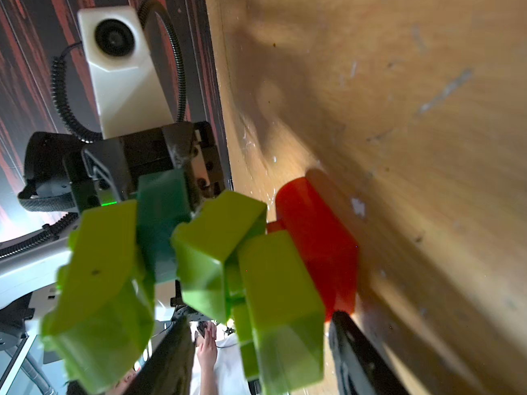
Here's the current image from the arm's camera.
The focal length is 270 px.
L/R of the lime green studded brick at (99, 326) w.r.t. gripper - left
